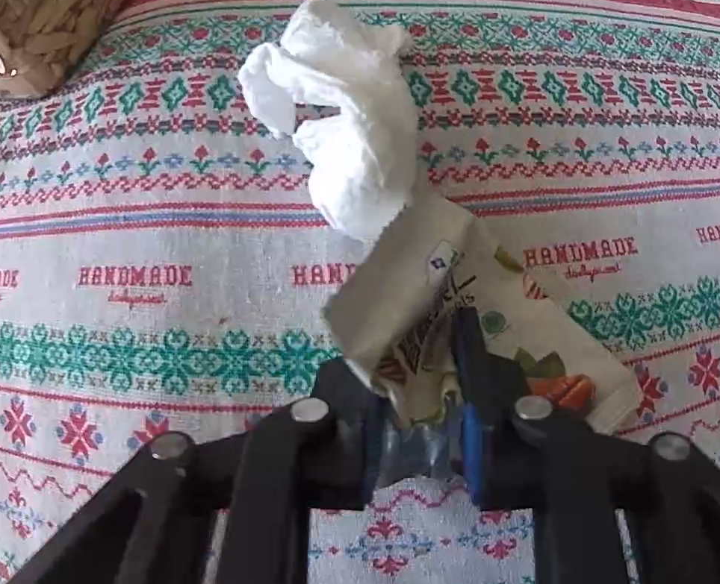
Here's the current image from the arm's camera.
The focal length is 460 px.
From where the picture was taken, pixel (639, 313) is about 13 cm away.
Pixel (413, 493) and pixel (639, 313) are 9 cm apart.
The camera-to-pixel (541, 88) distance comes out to 15 cm.
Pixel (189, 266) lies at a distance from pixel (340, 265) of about 5 cm.
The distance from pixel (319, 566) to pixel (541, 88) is 18 cm.
